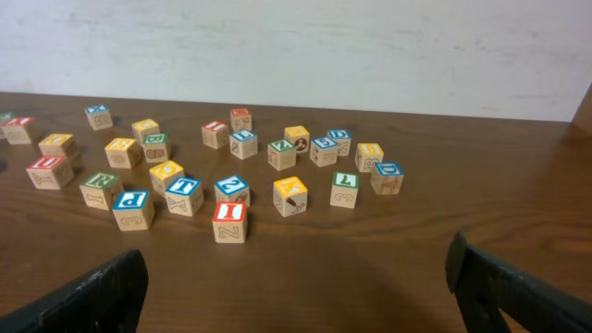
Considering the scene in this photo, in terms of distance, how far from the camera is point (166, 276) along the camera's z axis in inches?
10.62

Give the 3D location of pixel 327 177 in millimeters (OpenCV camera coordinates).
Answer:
(47, 16, 406)

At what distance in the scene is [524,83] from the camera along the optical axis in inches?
22.33

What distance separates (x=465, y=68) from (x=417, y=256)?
1.386ft

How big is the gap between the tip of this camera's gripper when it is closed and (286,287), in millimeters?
185

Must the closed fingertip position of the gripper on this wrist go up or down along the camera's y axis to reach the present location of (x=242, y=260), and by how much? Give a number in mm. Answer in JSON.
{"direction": "down", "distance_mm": 56}

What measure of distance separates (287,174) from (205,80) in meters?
0.297

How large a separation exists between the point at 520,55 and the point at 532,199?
30.9cm

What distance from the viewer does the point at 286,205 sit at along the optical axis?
330 millimetres

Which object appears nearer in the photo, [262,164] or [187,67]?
[262,164]

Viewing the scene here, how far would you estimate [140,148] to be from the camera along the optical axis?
43.8cm

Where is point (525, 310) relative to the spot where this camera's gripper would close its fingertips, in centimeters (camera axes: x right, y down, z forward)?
(5.1, -0.3, -2.9)

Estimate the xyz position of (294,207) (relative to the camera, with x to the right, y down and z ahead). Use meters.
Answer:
(0.002, 0.047, 0.337)

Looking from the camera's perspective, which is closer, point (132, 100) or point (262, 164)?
point (262, 164)

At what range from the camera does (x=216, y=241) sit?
0.304m

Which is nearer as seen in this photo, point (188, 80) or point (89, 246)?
point (89, 246)

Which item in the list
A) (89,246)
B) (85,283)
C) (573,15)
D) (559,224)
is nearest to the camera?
(85,283)

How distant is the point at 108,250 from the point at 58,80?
19.13 inches

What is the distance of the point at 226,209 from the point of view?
0.983 ft

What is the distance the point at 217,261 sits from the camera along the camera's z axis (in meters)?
0.285

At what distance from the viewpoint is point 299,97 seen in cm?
59.5

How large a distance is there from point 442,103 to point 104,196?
0.589 meters

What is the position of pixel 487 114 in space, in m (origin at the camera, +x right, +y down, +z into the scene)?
(0.391, -0.103, 0.601)

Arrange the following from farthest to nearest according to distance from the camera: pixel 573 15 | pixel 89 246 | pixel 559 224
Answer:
pixel 573 15, pixel 559 224, pixel 89 246

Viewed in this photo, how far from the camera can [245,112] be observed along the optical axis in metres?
0.499

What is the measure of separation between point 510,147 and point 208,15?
0.563 m

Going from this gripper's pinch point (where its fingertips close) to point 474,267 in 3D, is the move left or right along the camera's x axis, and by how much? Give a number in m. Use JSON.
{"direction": "right", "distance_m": 0.051}
